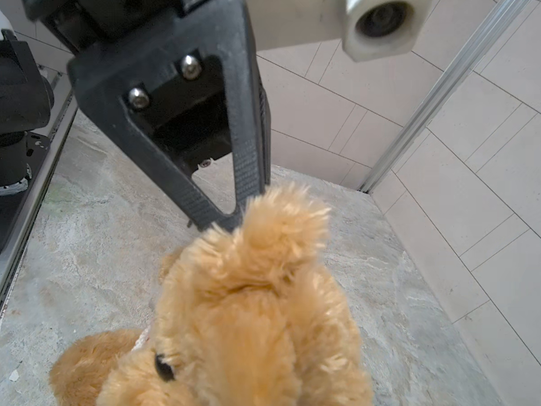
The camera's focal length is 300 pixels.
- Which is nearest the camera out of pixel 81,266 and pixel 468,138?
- It's pixel 81,266.
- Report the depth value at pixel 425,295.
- Somewhere near 627 mm.
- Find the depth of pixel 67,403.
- Pixel 67,403 sits about 227 mm away.
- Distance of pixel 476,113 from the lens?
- Pixel 476,113 sits about 709 mm away.
